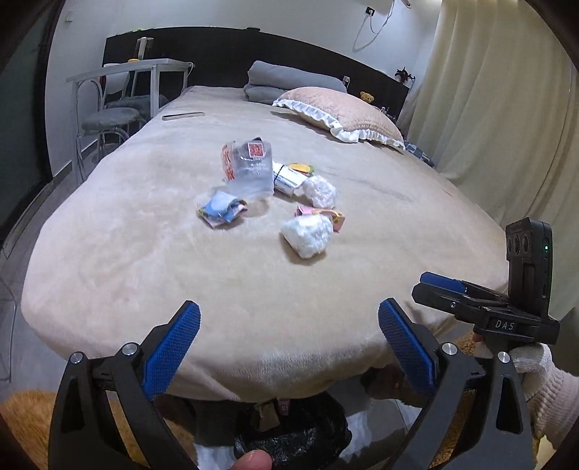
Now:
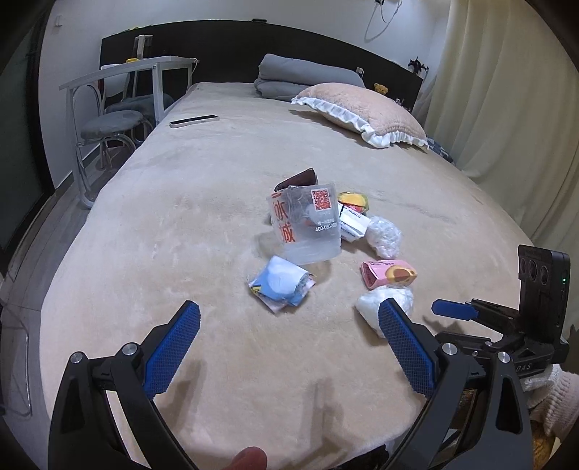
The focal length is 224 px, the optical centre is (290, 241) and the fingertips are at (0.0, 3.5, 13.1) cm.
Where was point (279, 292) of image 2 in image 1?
[216, 209]
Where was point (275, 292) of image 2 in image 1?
[214, 210]
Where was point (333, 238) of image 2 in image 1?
[264, 178]
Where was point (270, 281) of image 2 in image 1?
[212, 203]
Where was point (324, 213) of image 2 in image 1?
[256, 159]
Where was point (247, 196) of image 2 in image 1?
[213, 162]
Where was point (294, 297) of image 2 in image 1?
[228, 214]
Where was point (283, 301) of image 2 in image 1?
[219, 218]
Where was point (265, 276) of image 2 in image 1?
[210, 202]
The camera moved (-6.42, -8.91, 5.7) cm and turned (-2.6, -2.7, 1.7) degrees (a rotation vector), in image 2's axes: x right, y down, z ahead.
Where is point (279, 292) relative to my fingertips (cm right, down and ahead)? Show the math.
Same point in image 1: (216, 209)
Lens distortion: small
Without the rotation = (216, 209) rotated by (2.6, 2.7, -1.7) degrees = (226, 201)
Parallax in y = 201 - 292 = -91 px
Pixels from centre = 201 - 241 = -40 px
Depth = (focal length * move down - pixels from centre * move ahead) / parallax = (224 * (-8.91) - (-40) * 5.7) / (-91) = (-1995.84 - (-228)) / (-91) = -1767.84 / (-91) = 19.4 cm
Right of the camera = (x - centre x) * depth / focal length = (279 - 290) * 19.4 / 224 = -1.0 cm
Down from the camera = (y - centre y) * depth / focal length = (292 - 241) * 19.4 / 224 = 4.4 cm
Offset = (right, down, depth) - fingertips = (-1.0, 4.4, 19.4) - (0.0, 3.5, 13.1) = (-1.0, 0.9, 6.3) cm
Between the fingers? no
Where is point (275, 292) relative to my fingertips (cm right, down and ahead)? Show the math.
Same point in image 1: (214, 210)
Lens distortion: small
Without the rotation = (214, 210) rotated by (2.6, 2.7, -1.7) degrees = (224, 202)
Parallax in y = 202 - 292 = -90 px
Pixels from centre = 202 - 241 = -39 px
Depth = (focal length * move down - pixels from centre * move ahead) / parallax = (224 * (-8.91) - (-39) * 5.7) / (-90) = (-1995.84 - (-222.3)) / (-90) = -1773.54 / (-90) = 19.7 cm
Right of the camera = (x - centre x) * depth / focal length = (275 - 290) * 19.7 / 224 = -1.3 cm
Down from the camera = (y - centre y) * depth / focal length = (292 - 241) * 19.7 / 224 = 4.5 cm
Offset = (right, down, depth) - fingertips = (-1.3, 4.5, 19.7) - (0.0, 3.5, 13.1) = (-1.3, 1.0, 6.6) cm
Between the fingers? no
